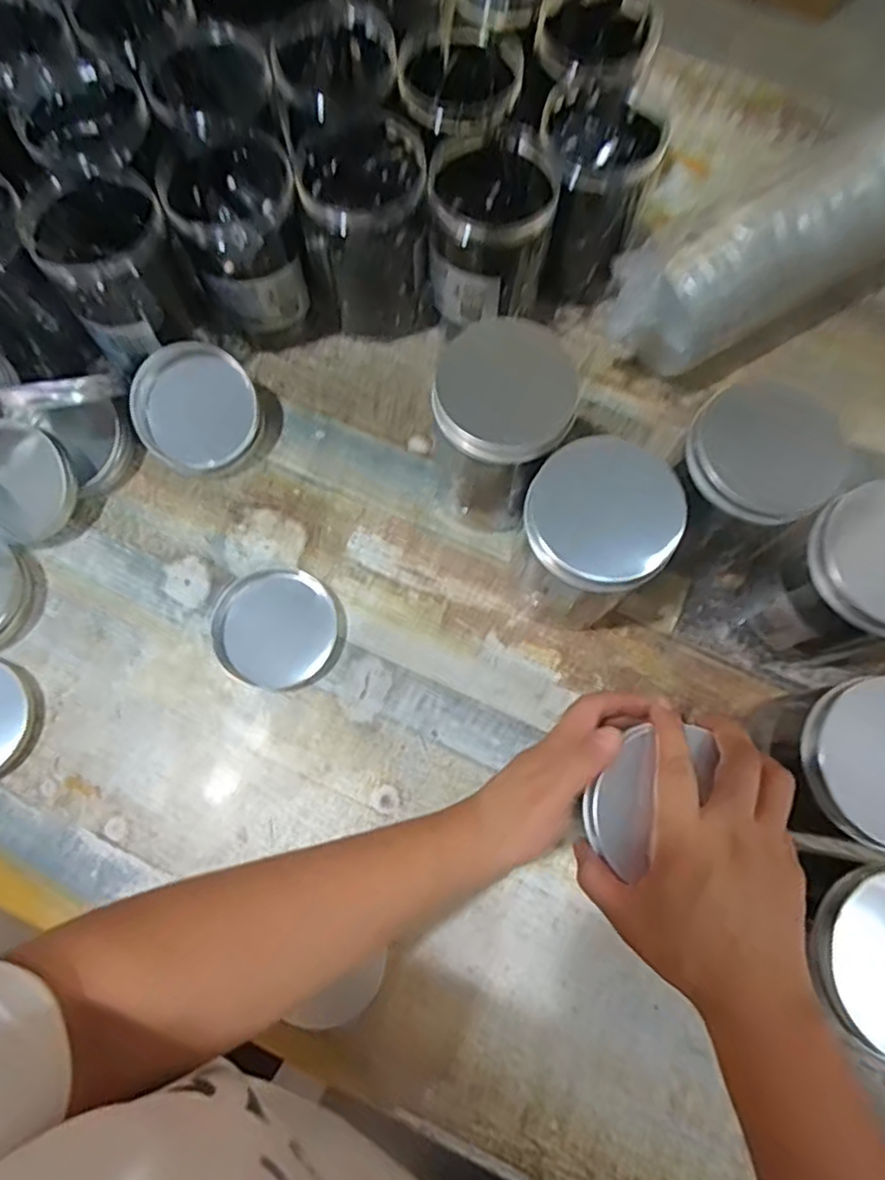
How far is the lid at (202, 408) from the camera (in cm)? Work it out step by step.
Edge pixels: (129, 408), (260, 408)
Physical size ≈ 10.8 cm
Size in pixels = 260 - 129 = 131 px
Focal length ≈ 670 px
Depth = focal length * physical size / size in pixels = 670 * 10.8 / 131 = 55.2 cm
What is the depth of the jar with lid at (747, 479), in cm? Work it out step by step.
Edge pixels: (748, 382), (747, 560)
Physical size ≈ 13.2 cm
Size in pixels = sqrt((748 - 747)^2 + (560 - 382)^2) = 178 px
Depth = focal length * physical size / size in pixels = 670 * 13.2 / 178 = 49.7 cm
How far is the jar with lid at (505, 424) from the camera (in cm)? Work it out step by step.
Edge pixels: (505, 317), (505, 530)
Physical size ≈ 15.8 cm
Size in pixels = 530 - 317 = 213 px
Depth = focal length * physical size / size in pixels = 670 * 15.8 / 213 = 49.7 cm
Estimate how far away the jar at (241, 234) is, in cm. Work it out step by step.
Edge pixels: (223, 136), (276, 336)
Physical size ≈ 17.0 cm
Size in pixels = sqrt((276 - 223)^2 + (336 - 136)^2) = 207 px
Depth = focal length * physical size / size in pixels = 670 * 17.0 / 207 = 55.0 cm
